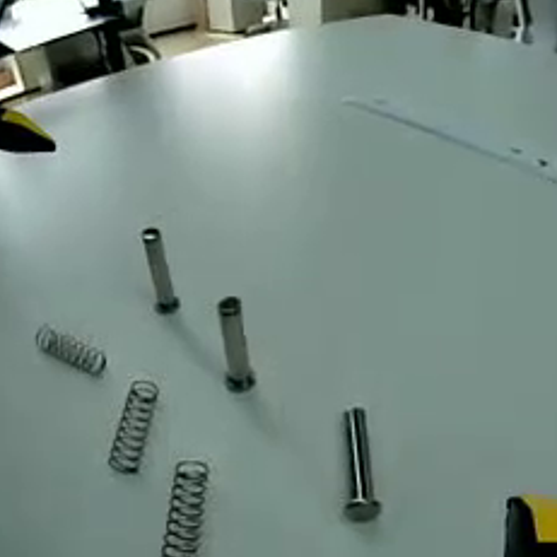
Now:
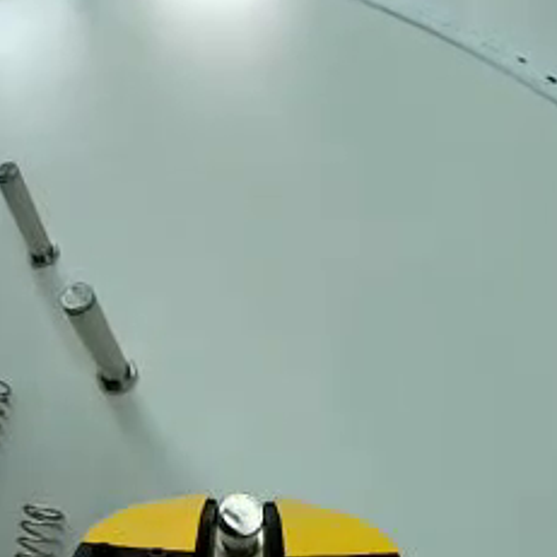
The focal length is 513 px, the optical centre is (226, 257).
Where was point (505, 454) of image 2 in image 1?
[529, 412]
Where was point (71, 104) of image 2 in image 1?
[165, 200]
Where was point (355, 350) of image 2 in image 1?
[412, 354]
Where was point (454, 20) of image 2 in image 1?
[462, 124]
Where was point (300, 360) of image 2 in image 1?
[374, 362]
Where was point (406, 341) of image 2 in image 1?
[447, 346]
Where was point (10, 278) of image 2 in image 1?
[141, 321]
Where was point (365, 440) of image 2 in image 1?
[427, 408]
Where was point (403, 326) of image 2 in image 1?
[444, 337]
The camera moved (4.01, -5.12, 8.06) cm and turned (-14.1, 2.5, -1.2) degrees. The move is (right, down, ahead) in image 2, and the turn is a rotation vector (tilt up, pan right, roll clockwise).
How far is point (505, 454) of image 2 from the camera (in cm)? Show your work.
Match in image 1: (529, 412)
Lens distortion: too large to triangulate
Estimated depth ~ 17.1 cm
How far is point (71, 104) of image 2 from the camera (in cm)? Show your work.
Match in image 1: (165, 200)
Lens distortion: too large to triangulate
Estimated depth ~ 34.7 cm
